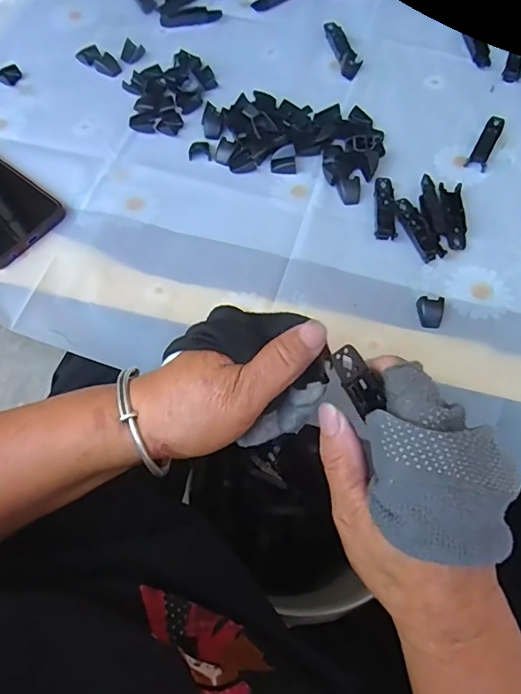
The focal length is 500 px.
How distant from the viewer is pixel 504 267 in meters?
0.399

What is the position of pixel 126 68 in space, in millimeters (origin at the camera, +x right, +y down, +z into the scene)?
(-132, -275, 497)

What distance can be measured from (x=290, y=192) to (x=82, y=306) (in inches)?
7.82

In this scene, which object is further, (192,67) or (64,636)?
(192,67)

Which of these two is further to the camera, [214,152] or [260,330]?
[214,152]

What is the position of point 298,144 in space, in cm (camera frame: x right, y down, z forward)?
(3.3, -17.9, 44.5)

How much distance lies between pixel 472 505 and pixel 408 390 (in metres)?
0.056

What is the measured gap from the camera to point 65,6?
545 mm

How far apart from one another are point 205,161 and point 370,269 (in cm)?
18.0

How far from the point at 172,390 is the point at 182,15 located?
0.470 meters

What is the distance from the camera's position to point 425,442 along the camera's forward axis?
8.29 inches

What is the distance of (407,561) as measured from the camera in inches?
8.80

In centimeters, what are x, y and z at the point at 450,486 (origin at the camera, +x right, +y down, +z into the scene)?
(8.1, 5.9, 21.4)

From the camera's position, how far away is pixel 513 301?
0.384 meters

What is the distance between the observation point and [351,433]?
24.2cm

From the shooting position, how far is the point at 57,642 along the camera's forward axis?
0.214 meters

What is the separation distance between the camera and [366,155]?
1.428ft

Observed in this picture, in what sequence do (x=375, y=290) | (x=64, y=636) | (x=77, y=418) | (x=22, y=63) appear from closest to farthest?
(x=64, y=636) → (x=77, y=418) → (x=375, y=290) → (x=22, y=63)

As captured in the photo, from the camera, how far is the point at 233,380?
24.4cm

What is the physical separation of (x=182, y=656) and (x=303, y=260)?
283 millimetres

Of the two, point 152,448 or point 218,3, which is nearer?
point 152,448

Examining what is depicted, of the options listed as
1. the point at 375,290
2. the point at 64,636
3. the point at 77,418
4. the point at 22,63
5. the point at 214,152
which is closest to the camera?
the point at 64,636
